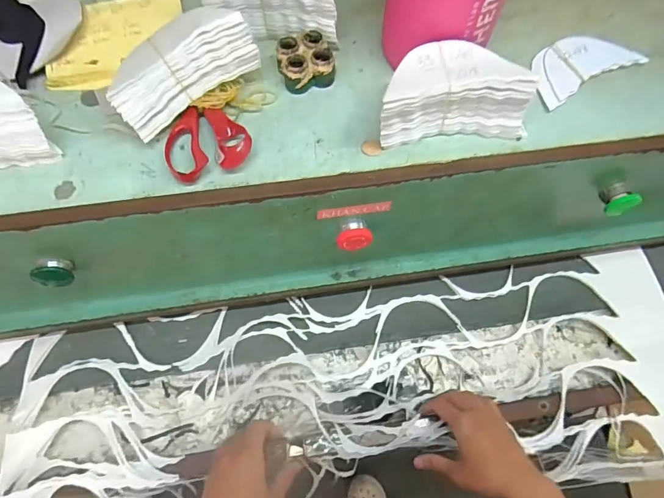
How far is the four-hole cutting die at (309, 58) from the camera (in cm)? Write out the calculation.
Edge pixels: (304, 31), (304, 92)
Real span ≈ 6.6 cm
Apparent span = 92 − 31 = 61 px
Focal length ≈ 430 px
Distance = focal length × real span / apparent span = 430 × 6.6 / 61 = 46.5 cm
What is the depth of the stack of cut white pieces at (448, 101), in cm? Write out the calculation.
Edge pixels: (383, 97), (536, 88)
Real span ≈ 15.2 cm
Apparent span = √((536 − 383)² + (97 − 88)²) = 153 px
Distance = focal length × real span / apparent span = 430 × 15.2 / 153 = 42.7 cm
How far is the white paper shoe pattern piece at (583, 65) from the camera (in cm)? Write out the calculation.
Edge pixels: (546, 108), (646, 57)
Real span ≈ 13.2 cm
Apparent span = √((646 − 546)² + (108 − 57)²) = 112 px
Distance = focal length × real span / apparent span = 430 × 13.2 / 112 = 50.7 cm
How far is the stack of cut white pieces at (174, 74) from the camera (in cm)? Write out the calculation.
Edge pixels: (116, 111), (247, 23)
Real span ≈ 15.4 cm
Apparent span = √((247 − 116)² + (111 − 23)²) = 158 px
Distance = focal length × real span / apparent span = 430 × 15.4 / 158 = 41.9 cm
